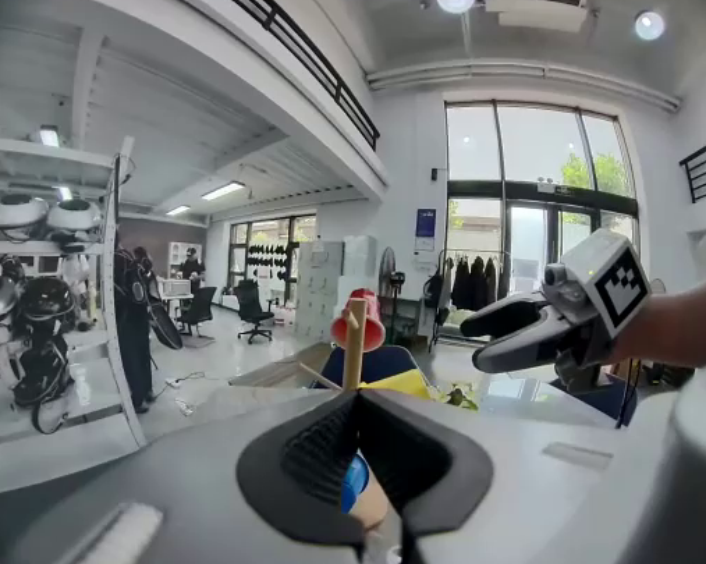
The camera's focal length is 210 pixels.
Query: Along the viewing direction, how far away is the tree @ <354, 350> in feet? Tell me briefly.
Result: Approximately 0.8 feet.
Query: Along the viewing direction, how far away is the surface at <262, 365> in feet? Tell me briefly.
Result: Approximately 8.4 feet.
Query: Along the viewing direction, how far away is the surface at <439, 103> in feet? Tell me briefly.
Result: Approximately 9.8 feet.
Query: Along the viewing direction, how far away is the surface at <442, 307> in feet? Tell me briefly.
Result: Approximately 9.4 feet.
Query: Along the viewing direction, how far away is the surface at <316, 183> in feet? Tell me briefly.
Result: Approximately 11.6 feet.
